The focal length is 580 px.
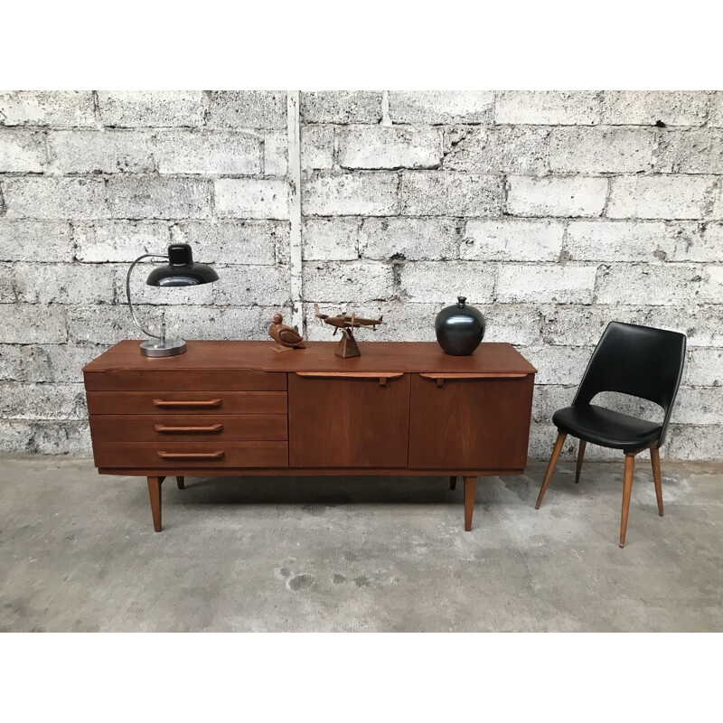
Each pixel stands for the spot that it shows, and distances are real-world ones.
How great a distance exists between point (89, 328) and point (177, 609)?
66.3 inches

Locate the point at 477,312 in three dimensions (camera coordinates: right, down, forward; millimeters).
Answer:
(541, -229, 2697)

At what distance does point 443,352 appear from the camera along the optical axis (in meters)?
2.77

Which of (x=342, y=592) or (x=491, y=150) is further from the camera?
(x=491, y=150)

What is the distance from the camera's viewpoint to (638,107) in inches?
112

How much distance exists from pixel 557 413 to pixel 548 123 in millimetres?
1439

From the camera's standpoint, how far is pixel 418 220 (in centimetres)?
300

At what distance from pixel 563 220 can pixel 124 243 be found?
2295mm

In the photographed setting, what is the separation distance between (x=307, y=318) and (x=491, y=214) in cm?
110

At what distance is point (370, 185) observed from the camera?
2957 mm

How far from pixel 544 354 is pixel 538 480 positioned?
0.68m

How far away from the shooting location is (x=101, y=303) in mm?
3115

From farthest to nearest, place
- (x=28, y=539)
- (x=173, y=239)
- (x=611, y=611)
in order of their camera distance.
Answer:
1. (x=173, y=239)
2. (x=28, y=539)
3. (x=611, y=611)

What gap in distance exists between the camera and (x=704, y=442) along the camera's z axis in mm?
3293

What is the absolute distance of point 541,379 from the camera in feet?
10.6

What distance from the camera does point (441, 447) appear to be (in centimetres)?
259

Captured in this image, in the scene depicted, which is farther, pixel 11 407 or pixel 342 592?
pixel 11 407

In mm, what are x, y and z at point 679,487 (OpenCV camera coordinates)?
(1686, 669, 3072)

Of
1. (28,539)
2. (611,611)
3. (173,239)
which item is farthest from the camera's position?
(173,239)

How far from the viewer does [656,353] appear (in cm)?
279

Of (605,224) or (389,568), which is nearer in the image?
(389,568)

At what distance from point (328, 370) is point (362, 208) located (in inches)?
38.1

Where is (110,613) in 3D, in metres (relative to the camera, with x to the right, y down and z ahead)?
(-0.92, 0.92, 2.12)
